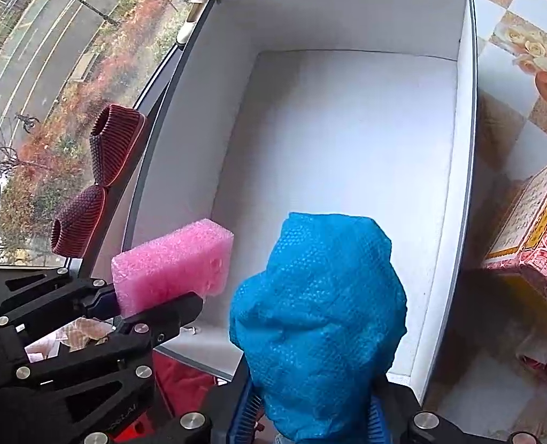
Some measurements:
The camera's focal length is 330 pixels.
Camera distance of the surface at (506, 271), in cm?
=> Around 11.6 cm.
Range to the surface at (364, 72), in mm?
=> 272 mm from the camera.
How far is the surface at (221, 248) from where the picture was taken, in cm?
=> Looks like 18.7 cm.
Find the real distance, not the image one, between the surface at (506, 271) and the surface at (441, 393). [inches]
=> It comes to 5.7 in.
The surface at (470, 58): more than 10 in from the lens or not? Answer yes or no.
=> No
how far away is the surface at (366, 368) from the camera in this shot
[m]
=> Maybe 0.082 m.
